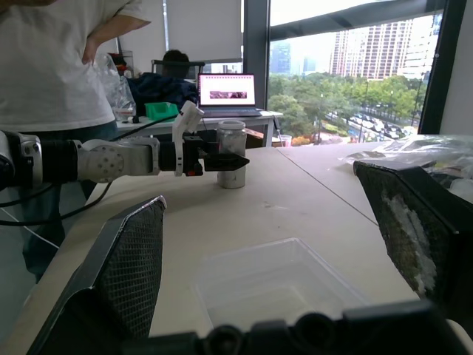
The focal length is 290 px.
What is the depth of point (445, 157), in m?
0.535
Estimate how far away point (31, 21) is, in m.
0.943
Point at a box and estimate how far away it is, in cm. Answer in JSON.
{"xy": [277, 284], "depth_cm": 26.7}
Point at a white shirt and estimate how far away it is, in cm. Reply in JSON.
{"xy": [59, 59], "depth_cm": 100.8}
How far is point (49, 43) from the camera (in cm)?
98.1
